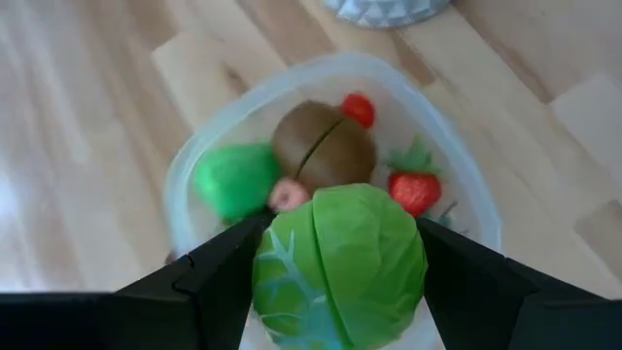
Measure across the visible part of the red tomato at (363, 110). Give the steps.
Actual size ≈ 2.3 cm
Edge pixels: (345, 98), (374, 118)
Size in the image = √((374 − 345)² + (118 − 98)²) = 35 px
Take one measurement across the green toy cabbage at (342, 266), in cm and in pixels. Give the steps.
Actual size ≈ 4.9 cm
Edge pixels: (254, 266), (426, 266)
Size in the image = 426 − 254 = 172 px
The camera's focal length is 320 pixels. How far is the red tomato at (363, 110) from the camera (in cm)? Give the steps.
Distance = focal length × actual size ÷ size in the image = 320 × 2.3 ÷ 35 = 21.0 cm
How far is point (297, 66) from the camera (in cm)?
24.2
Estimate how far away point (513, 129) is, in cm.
20.6
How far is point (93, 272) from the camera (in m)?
0.237
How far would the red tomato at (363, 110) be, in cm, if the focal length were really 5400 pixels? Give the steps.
Distance = focal length × actual size ÷ size in the image = 5400 × 2.3 ÷ 35 = 354.9 cm
